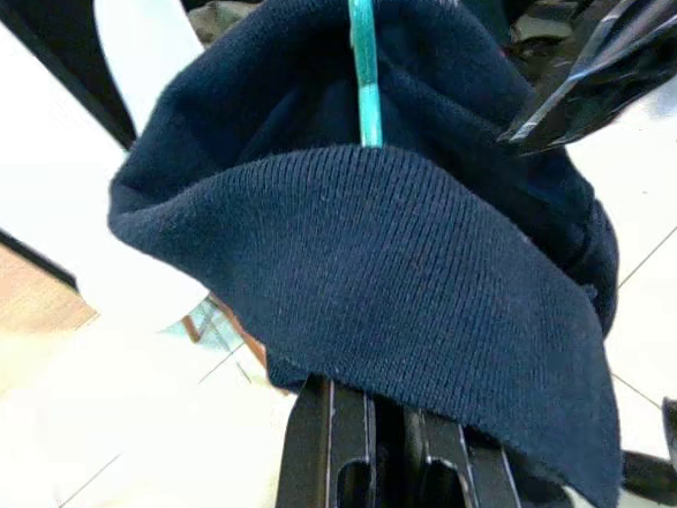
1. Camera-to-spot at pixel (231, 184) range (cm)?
8.8 cm
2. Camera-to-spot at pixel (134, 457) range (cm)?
106.9 cm
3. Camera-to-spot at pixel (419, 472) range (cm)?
6.6 cm
